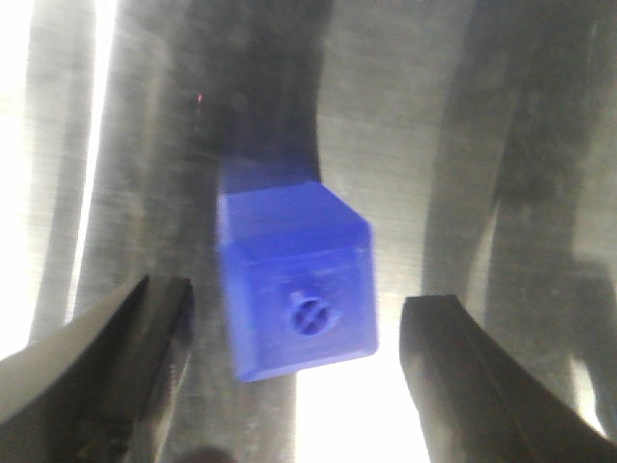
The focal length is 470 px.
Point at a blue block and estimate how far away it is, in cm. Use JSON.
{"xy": [296, 253], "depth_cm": 12.9}
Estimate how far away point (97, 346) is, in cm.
8.2
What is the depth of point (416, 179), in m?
0.208
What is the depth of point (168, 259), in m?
0.195
